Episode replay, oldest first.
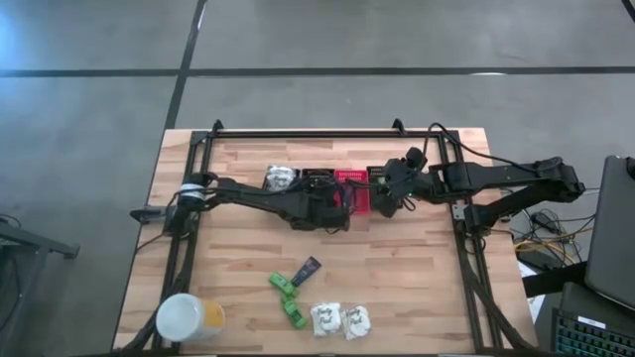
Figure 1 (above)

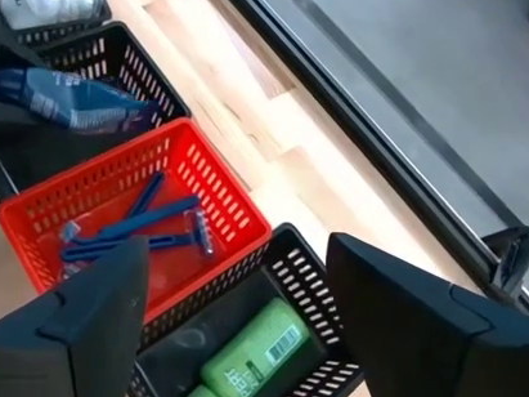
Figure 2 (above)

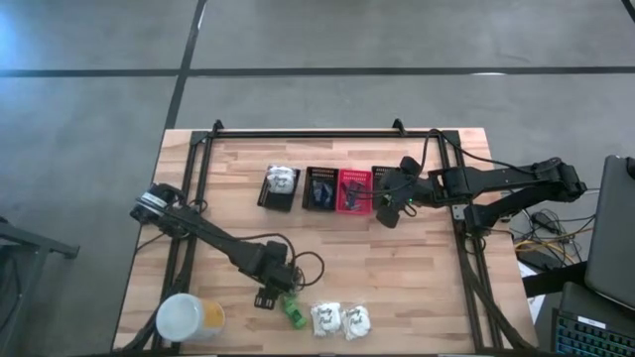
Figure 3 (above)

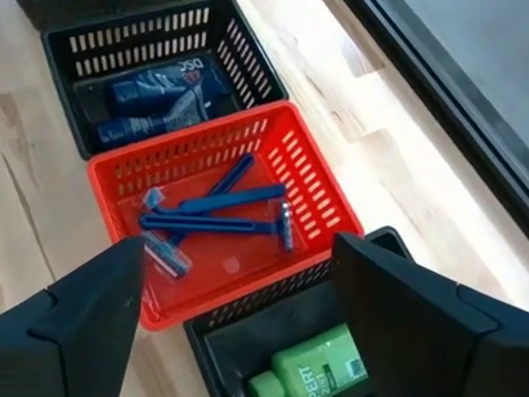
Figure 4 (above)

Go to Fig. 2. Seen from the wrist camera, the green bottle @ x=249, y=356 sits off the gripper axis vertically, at 15.3 centimetres down.
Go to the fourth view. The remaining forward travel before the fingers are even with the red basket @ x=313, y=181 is 18.6 centimetres.
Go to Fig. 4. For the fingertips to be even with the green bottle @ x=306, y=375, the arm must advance 10.8 centimetres.
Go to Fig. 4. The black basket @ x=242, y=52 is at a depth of 33.9 centimetres.
